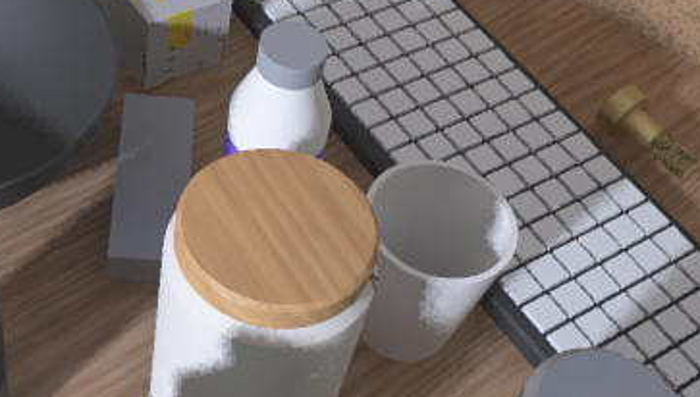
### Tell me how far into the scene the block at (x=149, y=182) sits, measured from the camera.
57.8 cm

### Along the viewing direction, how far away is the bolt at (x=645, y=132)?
66.6 cm

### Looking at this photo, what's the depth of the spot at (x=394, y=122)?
63.9 cm

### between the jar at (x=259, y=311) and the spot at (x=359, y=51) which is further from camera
the spot at (x=359, y=51)

